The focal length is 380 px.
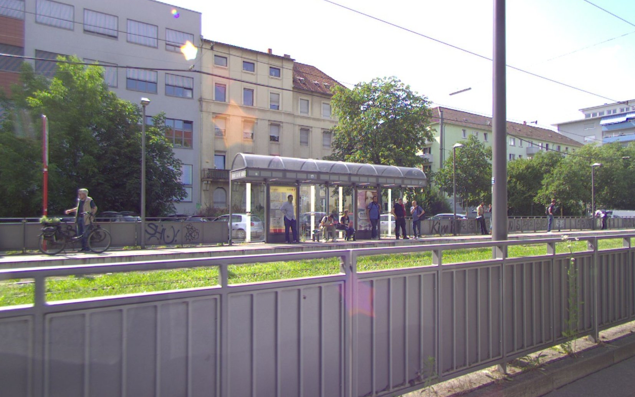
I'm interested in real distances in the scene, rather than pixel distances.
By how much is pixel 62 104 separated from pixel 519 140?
68956 mm

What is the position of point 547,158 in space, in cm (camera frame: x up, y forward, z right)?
(471, 4723, 2826)

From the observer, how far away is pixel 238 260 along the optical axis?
1087 cm

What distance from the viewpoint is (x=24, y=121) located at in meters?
23.3

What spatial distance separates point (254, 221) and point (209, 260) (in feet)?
36.9

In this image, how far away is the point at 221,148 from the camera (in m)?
39.2

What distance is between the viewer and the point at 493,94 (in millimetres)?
3128

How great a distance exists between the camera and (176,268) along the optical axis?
9117 mm

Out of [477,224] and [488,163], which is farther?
[477,224]

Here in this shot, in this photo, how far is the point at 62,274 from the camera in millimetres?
8159

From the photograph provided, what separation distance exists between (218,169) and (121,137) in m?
15.8

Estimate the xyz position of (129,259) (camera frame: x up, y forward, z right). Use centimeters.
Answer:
(-151, 959, -483)

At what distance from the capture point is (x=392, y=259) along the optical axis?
10727 millimetres

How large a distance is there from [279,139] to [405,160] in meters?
14.7

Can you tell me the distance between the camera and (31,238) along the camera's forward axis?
10506 mm

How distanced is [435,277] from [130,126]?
21.6 metres

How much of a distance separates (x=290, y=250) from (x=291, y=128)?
109ft

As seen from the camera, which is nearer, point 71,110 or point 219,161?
point 71,110

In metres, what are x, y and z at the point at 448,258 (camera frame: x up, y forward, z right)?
(-1.70, 11.28, 3.90)

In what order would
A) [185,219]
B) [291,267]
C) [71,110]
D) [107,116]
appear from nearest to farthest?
[291,267] → [185,219] → [71,110] → [107,116]

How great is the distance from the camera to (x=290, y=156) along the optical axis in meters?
43.5

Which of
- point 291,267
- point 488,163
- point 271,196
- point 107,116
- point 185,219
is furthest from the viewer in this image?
point 107,116

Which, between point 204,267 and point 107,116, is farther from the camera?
point 107,116
